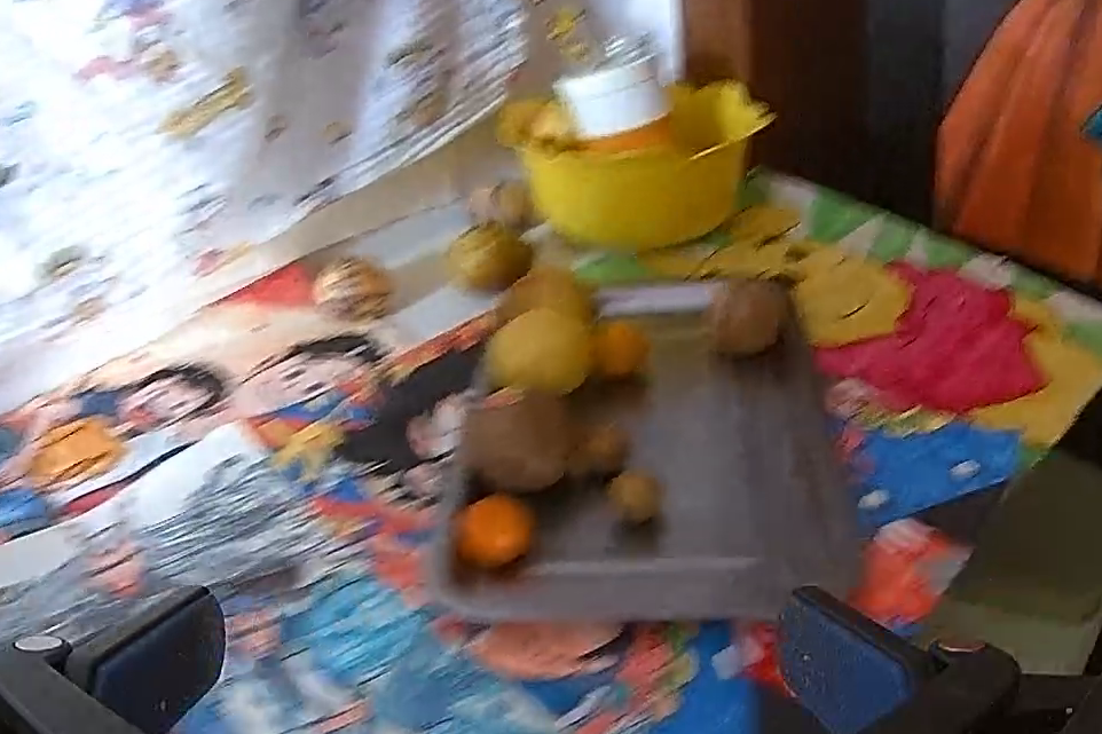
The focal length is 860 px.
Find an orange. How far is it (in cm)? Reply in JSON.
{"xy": [493, 530], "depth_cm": 40.5}
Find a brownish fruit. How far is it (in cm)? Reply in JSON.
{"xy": [519, 437], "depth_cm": 42.9}
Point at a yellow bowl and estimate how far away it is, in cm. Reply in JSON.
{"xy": [614, 199], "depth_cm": 62.4}
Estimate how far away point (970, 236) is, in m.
0.83
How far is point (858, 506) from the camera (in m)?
0.39
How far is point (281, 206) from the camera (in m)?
0.62
